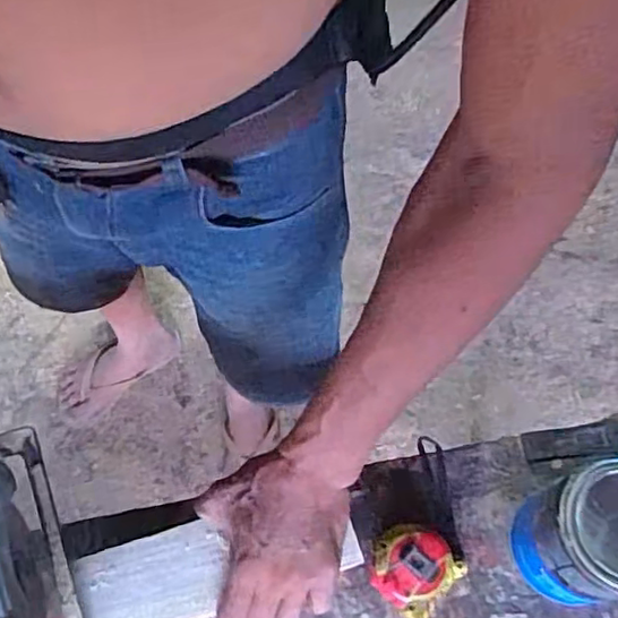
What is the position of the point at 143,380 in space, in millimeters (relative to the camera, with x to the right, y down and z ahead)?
(-333, 144, 1381)

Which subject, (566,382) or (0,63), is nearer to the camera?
(0,63)

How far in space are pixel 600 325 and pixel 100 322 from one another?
1.03 meters

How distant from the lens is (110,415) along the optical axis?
4.442 feet

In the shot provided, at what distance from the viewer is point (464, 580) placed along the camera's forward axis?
630mm

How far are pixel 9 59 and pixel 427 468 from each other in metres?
0.50

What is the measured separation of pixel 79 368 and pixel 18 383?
142 mm

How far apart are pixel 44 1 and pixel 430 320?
25.9 centimetres

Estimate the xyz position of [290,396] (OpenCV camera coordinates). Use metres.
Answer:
(-0.021, 0.098, 0.772)

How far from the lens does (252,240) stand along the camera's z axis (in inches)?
21.24

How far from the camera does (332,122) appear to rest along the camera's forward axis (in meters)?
0.49

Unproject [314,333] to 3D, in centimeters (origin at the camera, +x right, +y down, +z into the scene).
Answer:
(0.5, 2.5, 70.6)

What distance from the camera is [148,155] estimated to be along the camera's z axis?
0.43 m

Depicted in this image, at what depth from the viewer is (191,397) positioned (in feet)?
4.49

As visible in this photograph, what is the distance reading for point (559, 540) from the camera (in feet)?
1.78

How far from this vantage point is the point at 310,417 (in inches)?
20.03

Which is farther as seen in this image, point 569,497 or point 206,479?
point 206,479

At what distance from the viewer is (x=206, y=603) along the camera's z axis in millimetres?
544

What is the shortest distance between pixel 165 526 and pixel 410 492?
23.8 cm

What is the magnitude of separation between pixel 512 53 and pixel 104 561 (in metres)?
0.47

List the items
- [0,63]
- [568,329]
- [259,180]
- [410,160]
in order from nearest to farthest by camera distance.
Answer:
[0,63] → [259,180] → [568,329] → [410,160]

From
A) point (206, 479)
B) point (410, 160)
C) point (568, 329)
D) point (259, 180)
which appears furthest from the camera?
point (410, 160)

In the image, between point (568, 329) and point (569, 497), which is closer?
point (569, 497)
